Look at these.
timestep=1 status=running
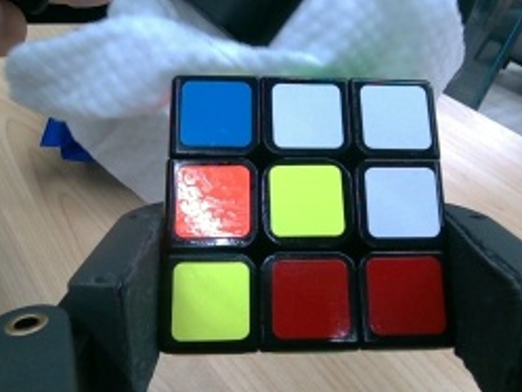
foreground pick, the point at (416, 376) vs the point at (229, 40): The point at (229, 40).
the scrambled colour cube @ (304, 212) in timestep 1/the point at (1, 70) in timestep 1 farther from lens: The point at (1, 70) in timestep 1.
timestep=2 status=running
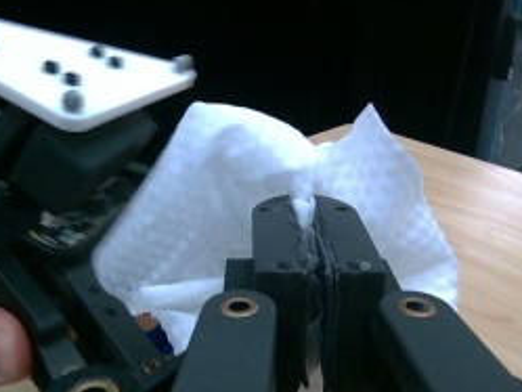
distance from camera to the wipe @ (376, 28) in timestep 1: 10.7 centimeters.
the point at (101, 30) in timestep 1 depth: 11.7 centimeters.
